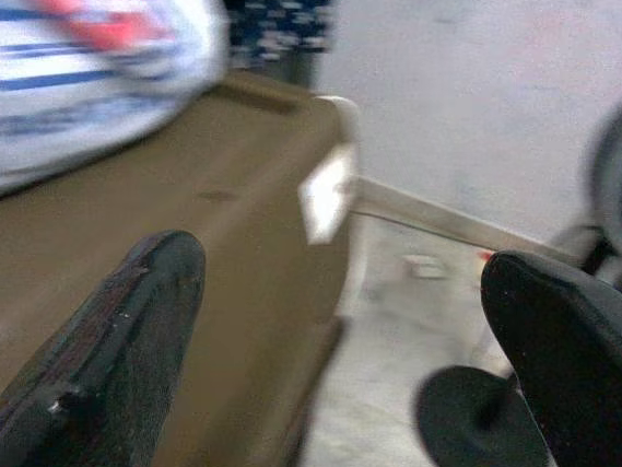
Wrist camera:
Q: Which one is less deep in the scene, the point at column 156, row 416 or the point at column 95, row 167? Tell me briefly.
A: The point at column 156, row 416 is nearer the lens.
Q: I'd like the distance from the camera to the point at column 96, row 6. Tell me briefly.
A: Close to 24.4 centimetres.
Q: How much distance separates the camera from the point at column 351, row 171? Tell me briefly.
A: Roughly 44.2 centimetres.
Q: The point at column 276, row 184 vs the point at column 208, row 65, which is nearer the lens? Tell me briefly.
A: The closer one is the point at column 276, row 184.
Q: Range to the point at column 293, row 410? Tell me briefly.
A: Close to 34.0 centimetres.
Q: I want to know how far the point at column 351, row 171 is from the point at column 276, row 184. Tell me briefly.
A: It's about 16.7 centimetres.
